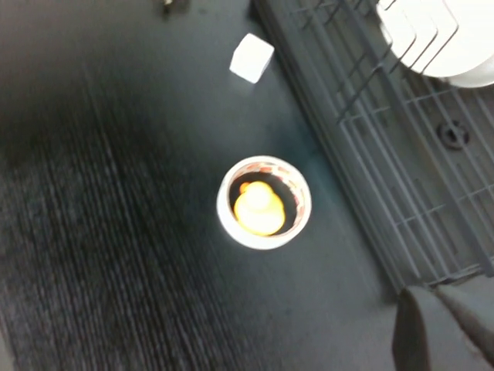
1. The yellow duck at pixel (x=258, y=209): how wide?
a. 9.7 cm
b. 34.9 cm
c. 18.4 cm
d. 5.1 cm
d.
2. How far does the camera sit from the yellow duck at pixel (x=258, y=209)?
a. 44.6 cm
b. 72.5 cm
a.
